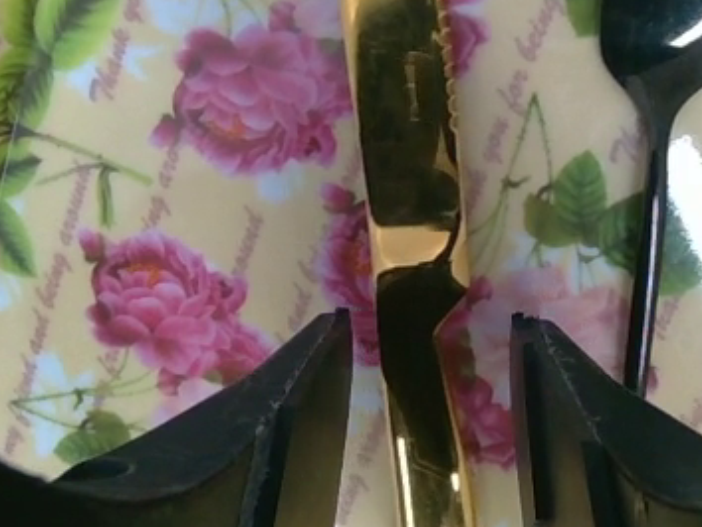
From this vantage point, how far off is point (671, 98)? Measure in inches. 5.3in.
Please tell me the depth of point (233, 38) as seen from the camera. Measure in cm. 15.1cm.
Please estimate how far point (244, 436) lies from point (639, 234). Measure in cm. 8.8cm.
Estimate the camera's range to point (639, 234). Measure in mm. 143mm.
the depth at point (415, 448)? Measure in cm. 15.3cm.
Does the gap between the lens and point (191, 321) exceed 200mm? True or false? False.
